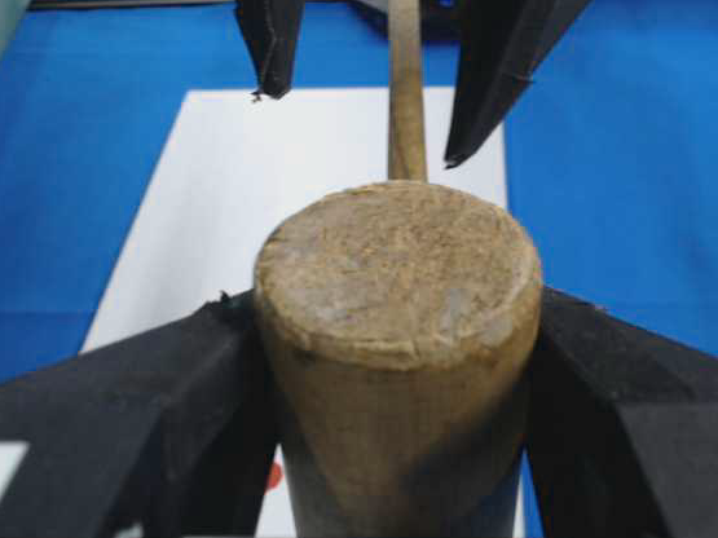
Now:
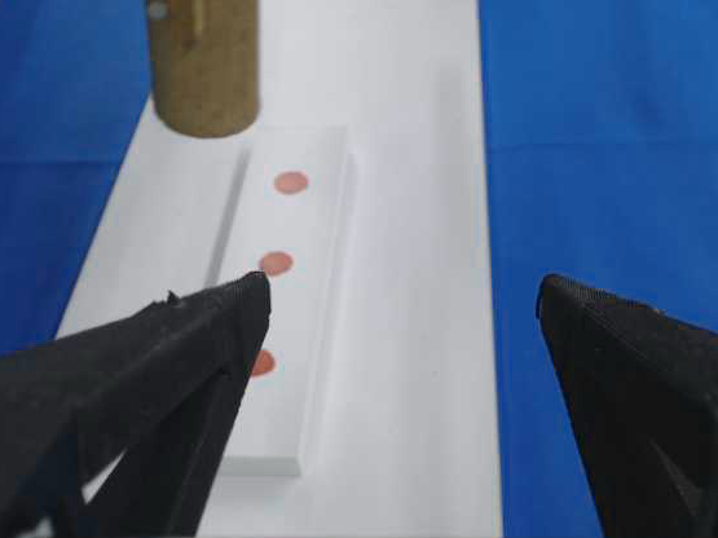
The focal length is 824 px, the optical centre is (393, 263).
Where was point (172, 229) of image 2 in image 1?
hidden
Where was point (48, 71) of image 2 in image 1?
[22, 194]
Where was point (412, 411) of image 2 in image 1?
out of view
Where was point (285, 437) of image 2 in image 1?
out of view
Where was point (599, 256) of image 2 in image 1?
hidden
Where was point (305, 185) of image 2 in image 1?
hidden
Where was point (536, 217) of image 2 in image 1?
hidden
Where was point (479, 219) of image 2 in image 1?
hidden
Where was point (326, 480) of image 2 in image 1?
out of view
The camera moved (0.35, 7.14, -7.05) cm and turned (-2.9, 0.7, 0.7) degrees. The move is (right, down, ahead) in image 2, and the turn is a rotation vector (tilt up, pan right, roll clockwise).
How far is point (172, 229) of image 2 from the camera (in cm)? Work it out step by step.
Match in image 1: hidden, so can't triangulate
Estimated depth: about 48.8 cm
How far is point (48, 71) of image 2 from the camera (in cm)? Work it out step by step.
Match in image 1: (22, 194)
Lens distortion: small
Without the rotation = (22, 194) rotated by (2.9, -0.7, -0.7) degrees = (7, 156)
Parallax in y = 156 - 71 = 85 px
Pixels from centre = 156 - 263 = -107 px
Depth = (focal length * move down - pixels from centre * move ahead) / parallax = (824 * 7.14 - (-107) * (-7.05)) / 85 = (5883.36 - 754.35) / 85 = 5129.01 / 85 = 60.3 cm
